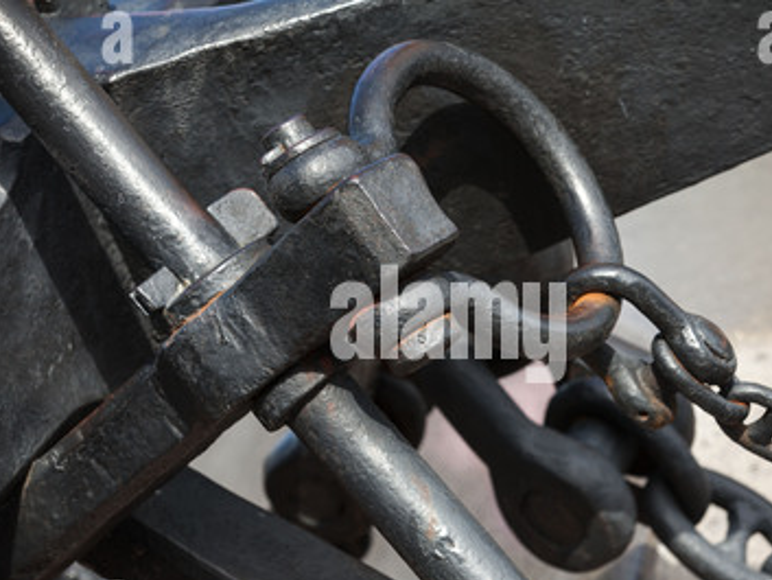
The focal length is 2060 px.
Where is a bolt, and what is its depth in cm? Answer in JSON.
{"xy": [307, 165], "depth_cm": 121.0}
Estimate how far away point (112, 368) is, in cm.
141.7
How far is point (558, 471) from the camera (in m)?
1.631
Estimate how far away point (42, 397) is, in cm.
137.0
